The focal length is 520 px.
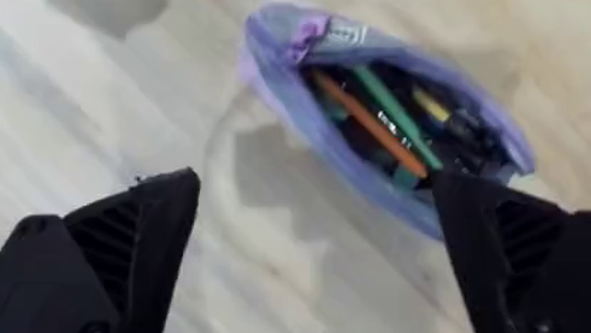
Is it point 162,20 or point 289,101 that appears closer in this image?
point 289,101

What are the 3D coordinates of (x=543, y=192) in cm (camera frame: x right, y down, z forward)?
(19.9, 2.0, 40.9)

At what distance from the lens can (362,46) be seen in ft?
1.06

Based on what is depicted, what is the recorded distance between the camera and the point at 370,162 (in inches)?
15.18

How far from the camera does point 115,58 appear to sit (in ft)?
1.34

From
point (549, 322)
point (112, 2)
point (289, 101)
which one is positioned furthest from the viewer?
point (112, 2)

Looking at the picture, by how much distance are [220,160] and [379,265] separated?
15.5cm

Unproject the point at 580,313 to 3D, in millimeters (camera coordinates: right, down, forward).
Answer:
(54, 28, 97)

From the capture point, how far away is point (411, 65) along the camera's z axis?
12.33 inches

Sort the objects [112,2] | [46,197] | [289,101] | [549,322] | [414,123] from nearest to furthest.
[549,322]
[289,101]
[414,123]
[112,2]
[46,197]

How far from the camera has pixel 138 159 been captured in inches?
16.62

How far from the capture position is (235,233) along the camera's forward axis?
16.88 inches

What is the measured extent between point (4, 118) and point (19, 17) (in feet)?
0.26

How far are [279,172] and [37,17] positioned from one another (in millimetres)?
224

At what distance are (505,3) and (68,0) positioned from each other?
33.6 cm

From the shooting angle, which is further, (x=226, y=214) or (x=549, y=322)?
(x=226, y=214)

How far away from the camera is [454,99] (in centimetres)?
36.1

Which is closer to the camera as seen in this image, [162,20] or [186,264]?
[162,20]

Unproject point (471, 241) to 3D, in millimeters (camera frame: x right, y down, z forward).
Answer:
(45, 19, 133)

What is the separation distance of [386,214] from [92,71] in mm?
259

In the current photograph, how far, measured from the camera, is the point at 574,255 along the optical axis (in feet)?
0.36

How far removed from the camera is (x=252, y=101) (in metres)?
0.41

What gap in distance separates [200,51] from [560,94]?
11.13 inches
